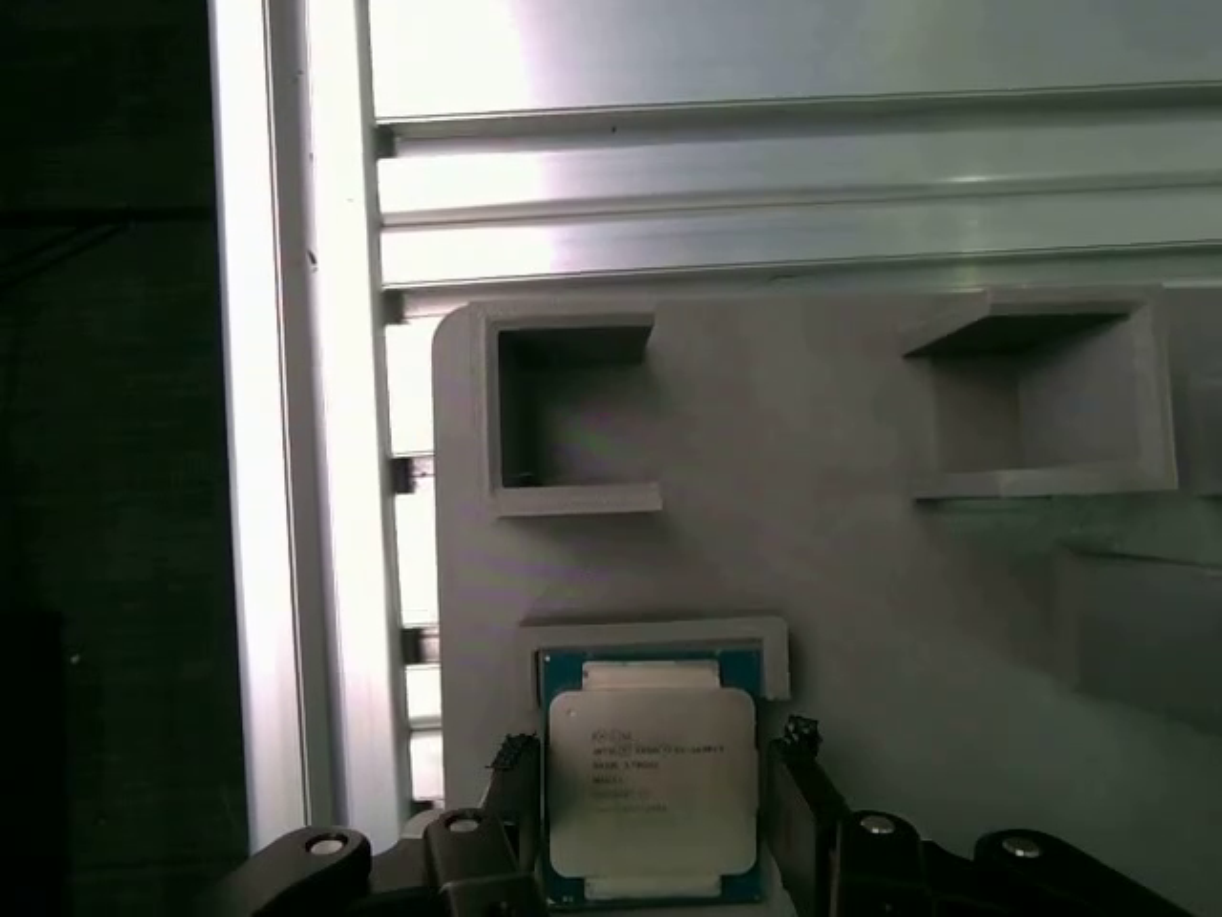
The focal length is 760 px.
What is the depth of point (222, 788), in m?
0.992
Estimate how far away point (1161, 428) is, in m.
0.135
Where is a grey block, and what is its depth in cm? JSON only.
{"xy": [1051, 383], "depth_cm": 16.2}
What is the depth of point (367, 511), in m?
0.178
